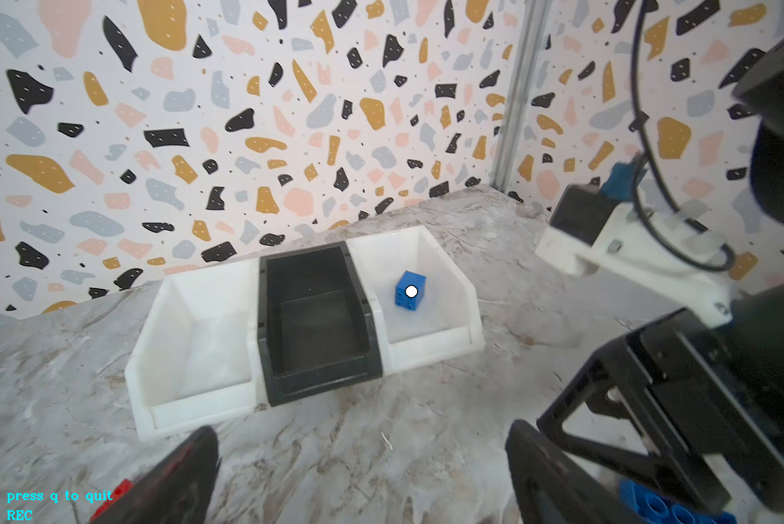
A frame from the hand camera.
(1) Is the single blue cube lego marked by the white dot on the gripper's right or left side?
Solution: Right.
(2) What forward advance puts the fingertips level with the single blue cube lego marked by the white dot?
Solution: 0.282 m.
